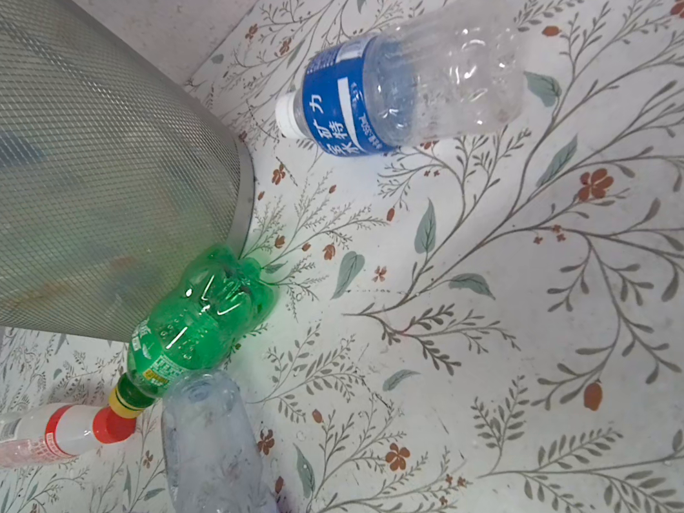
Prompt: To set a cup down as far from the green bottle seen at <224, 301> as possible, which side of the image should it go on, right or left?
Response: right

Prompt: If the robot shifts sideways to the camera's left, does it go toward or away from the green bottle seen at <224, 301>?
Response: toward

